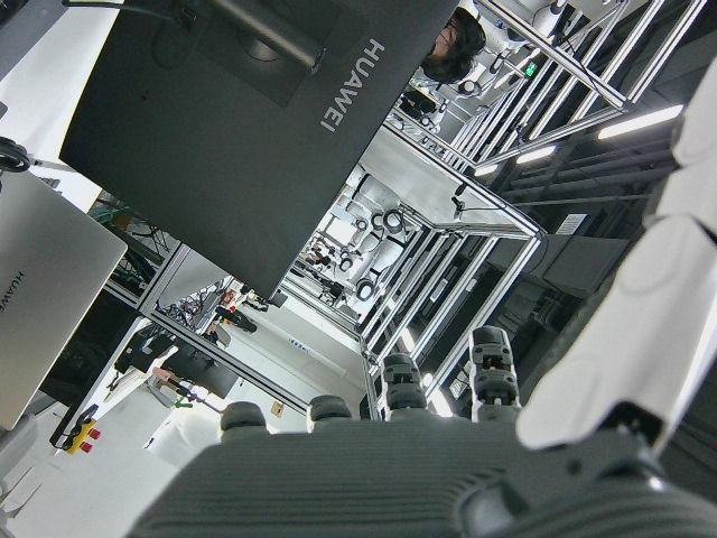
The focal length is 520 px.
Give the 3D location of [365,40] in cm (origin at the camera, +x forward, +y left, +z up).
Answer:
(56.0, -0.6, 25.0)

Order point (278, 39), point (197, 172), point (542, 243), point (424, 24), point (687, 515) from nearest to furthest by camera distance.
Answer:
point (687, 515) → point (278, 39) → point (424, 24) → point (197, 172) → point (542, 243)

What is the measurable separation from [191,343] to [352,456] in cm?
225.0

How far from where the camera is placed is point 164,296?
7.198 ft

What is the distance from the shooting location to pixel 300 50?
0.499m

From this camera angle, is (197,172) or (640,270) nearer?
(640,270)

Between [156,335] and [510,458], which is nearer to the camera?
[510,458]

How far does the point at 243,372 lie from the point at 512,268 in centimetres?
119.8

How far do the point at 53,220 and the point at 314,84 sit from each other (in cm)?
43.6

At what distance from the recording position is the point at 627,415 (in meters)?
0.083

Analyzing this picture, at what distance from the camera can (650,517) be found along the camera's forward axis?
0.074 m

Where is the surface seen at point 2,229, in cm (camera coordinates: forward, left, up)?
(73.0, 50.4, 6.2)

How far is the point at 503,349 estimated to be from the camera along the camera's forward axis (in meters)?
0.227

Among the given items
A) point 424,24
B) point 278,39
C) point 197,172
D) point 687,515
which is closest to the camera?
point 687,515

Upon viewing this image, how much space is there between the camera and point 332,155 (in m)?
0.587

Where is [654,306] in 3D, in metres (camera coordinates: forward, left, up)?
(0.084, -0.048, -0.005)

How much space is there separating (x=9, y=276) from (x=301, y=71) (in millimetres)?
521

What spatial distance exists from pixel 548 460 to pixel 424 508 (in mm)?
22

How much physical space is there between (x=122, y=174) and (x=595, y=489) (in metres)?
0.659

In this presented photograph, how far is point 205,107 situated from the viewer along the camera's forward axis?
0.591m

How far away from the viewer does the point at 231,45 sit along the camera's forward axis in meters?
0.574

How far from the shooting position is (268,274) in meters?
0.624

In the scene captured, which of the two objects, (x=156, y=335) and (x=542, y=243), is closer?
(x=542, y=243)
